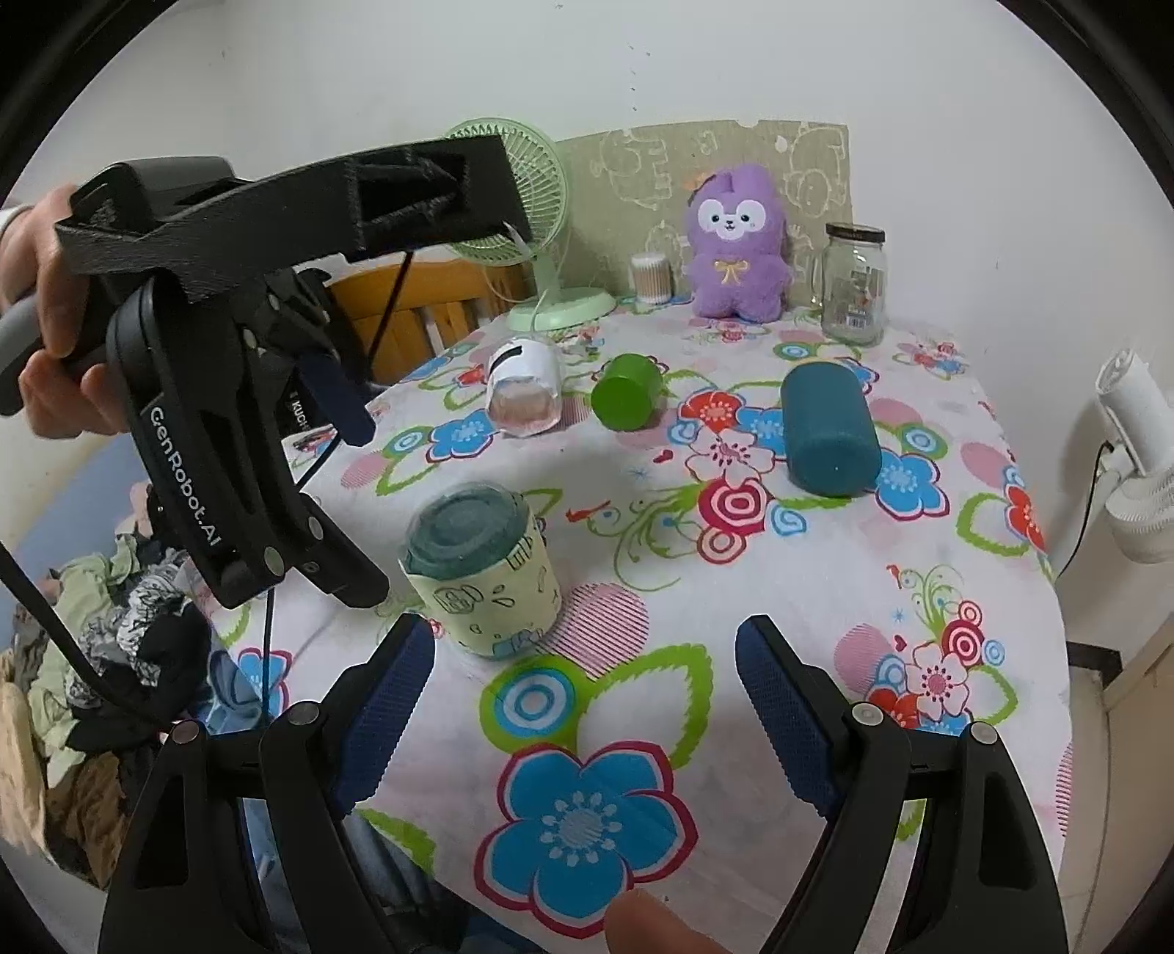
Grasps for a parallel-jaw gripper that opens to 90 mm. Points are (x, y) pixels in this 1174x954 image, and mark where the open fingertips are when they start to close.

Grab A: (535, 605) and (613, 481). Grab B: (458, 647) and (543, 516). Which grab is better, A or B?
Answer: B

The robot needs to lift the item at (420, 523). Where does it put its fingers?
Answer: [[402, 611], [560, 534]]

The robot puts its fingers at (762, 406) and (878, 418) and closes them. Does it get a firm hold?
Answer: Yes

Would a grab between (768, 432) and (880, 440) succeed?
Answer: Yes

